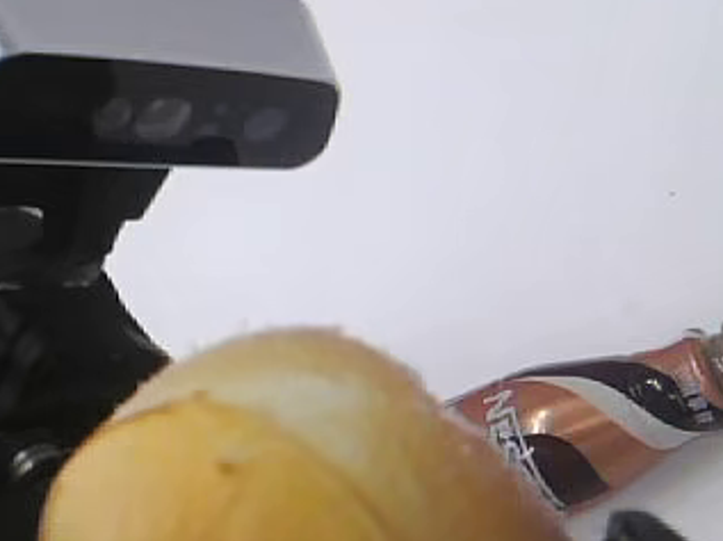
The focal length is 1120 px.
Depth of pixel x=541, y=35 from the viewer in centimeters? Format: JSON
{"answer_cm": 59.0}

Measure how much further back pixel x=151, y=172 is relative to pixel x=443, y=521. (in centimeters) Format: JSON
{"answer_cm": 6.8}

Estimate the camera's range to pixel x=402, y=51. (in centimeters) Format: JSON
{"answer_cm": 65.9}

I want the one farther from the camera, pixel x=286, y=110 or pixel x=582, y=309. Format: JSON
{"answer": "pixel x=582, y=309"}

